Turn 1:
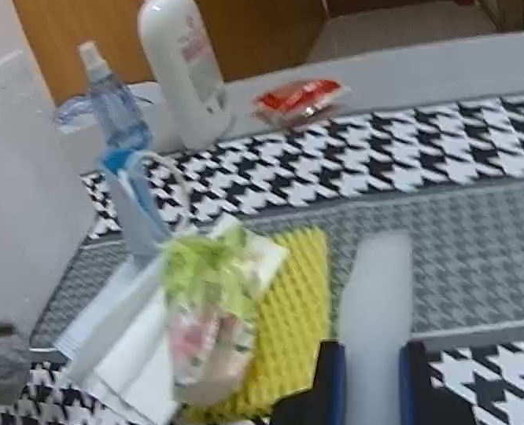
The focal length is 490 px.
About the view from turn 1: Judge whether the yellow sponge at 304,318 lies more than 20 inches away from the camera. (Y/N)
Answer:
N
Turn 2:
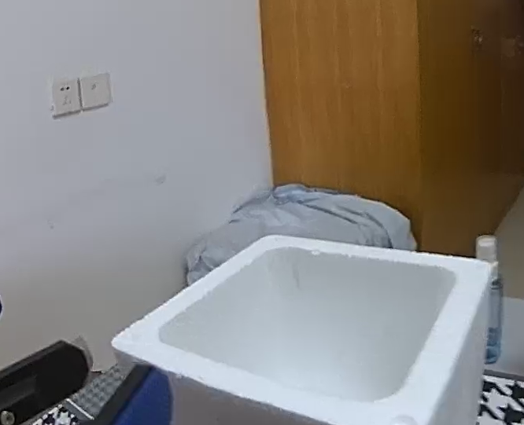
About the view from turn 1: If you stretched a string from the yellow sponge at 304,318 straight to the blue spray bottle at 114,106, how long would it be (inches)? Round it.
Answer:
approximately 14 inches
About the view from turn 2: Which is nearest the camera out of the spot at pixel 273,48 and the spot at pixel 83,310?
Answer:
the spot at pixel 83,310
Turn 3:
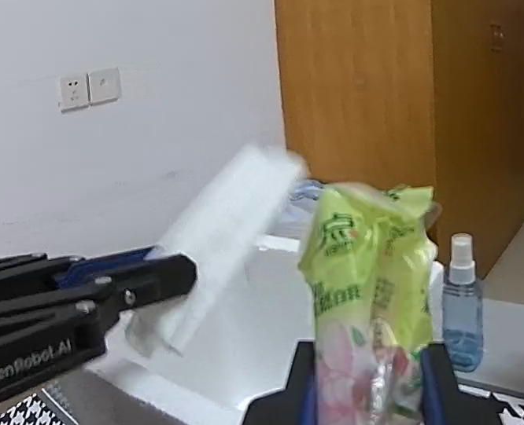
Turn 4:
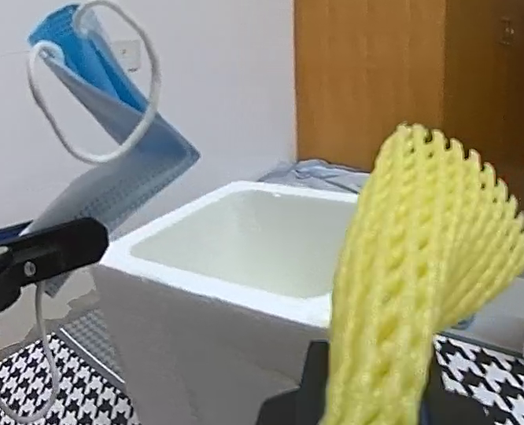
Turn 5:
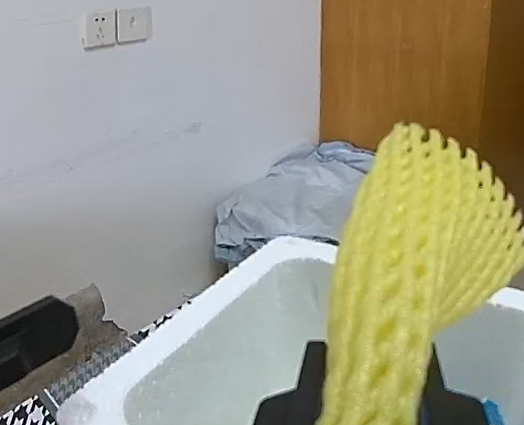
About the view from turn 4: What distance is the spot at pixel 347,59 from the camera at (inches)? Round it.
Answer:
approximately 62 inches
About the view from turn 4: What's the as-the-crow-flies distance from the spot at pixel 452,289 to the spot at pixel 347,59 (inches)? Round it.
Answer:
approximately 62 inches
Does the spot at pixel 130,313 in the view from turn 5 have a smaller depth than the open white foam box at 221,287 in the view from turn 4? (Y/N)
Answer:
N
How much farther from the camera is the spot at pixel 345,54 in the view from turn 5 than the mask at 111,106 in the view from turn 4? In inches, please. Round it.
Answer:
53 inches
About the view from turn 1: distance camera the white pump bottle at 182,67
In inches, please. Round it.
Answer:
approximately 16 inches
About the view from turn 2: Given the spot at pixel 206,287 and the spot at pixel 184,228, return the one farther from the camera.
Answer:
the spot at pixel 184,228
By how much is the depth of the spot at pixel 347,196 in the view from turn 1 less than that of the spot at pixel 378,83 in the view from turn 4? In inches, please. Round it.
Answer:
48 inches
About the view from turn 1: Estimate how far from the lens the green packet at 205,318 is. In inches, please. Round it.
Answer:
approximately 8 inches
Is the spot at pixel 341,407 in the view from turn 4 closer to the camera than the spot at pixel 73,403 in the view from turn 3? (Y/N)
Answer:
Y
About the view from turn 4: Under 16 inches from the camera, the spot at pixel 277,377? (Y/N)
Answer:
Y
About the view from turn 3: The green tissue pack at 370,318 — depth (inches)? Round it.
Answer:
approximately 4 inches
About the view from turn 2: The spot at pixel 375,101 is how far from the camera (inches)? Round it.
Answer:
approximately 58 inches
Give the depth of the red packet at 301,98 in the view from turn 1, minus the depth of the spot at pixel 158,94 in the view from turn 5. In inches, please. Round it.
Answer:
-31 inches
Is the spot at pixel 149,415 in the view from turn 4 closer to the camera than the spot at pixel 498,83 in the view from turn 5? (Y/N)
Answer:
Y
